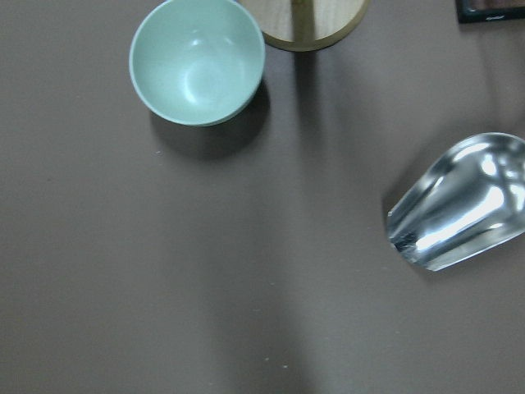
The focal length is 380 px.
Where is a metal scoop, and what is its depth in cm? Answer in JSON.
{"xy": [463, 208], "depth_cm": 35.9}
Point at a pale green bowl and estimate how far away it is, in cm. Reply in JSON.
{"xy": [198, 51], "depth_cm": 41.7}
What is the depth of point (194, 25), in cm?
40.4
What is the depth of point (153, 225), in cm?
41.3
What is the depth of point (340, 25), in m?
0.401
